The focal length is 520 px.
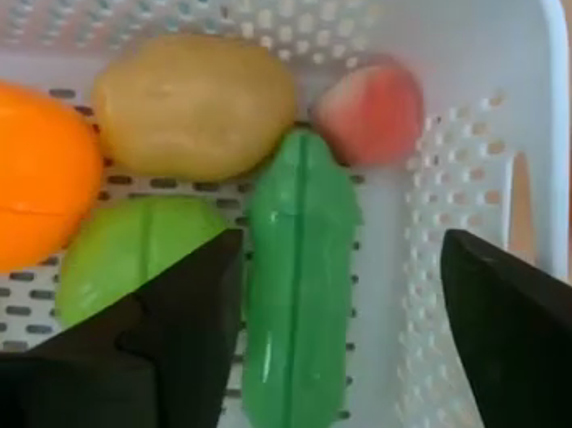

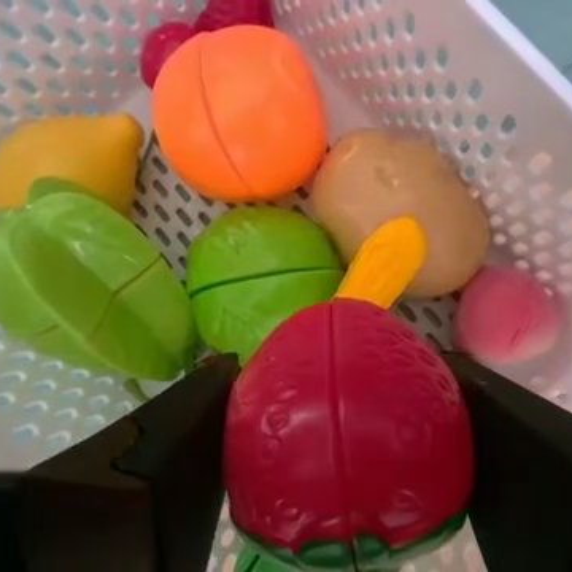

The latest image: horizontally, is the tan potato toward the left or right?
right
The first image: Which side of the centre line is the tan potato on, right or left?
left
